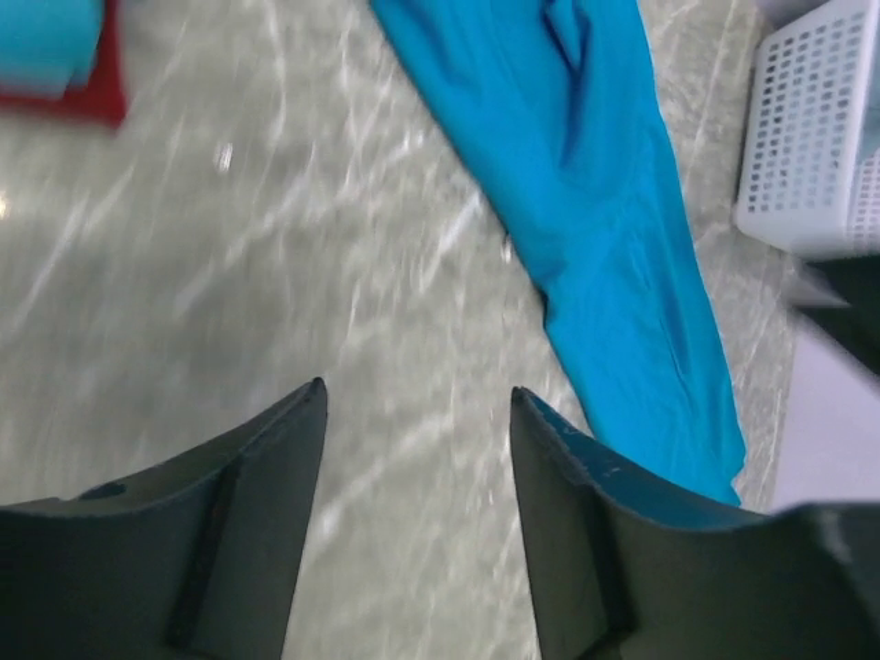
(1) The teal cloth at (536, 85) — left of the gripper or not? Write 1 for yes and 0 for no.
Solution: 0
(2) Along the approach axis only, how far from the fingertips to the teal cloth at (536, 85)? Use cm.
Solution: Close to 24.8 centimeters.
